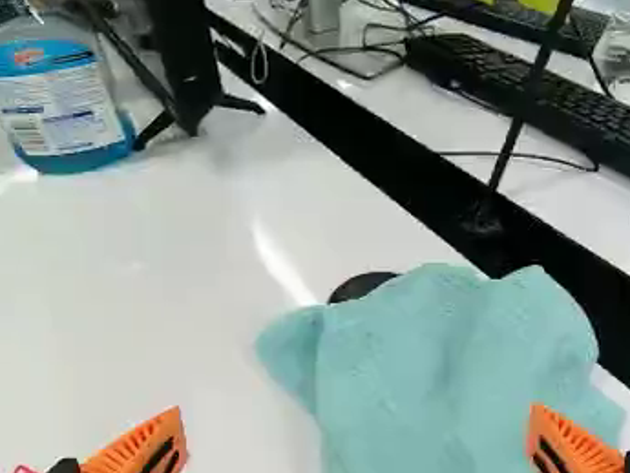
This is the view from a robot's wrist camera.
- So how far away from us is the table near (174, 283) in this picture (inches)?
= 14.2
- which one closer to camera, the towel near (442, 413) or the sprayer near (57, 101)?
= towel
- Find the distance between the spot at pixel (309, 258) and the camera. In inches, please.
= 14.9
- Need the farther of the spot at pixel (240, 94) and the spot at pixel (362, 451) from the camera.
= spot at pixel (240, 94)
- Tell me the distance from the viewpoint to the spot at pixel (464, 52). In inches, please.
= 24.2
